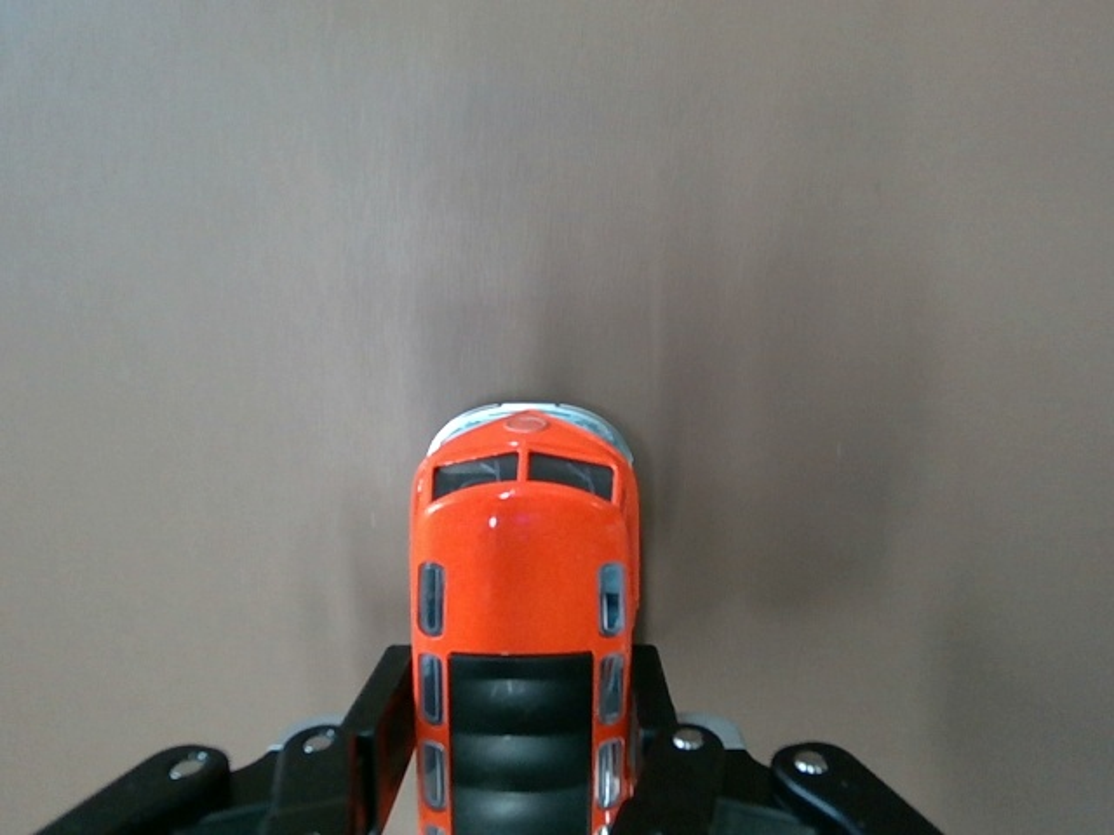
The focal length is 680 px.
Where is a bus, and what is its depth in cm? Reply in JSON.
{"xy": [524, 503], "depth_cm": 12.3}
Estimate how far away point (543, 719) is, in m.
0.123
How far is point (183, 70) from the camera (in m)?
0.152
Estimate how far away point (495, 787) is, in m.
0.122
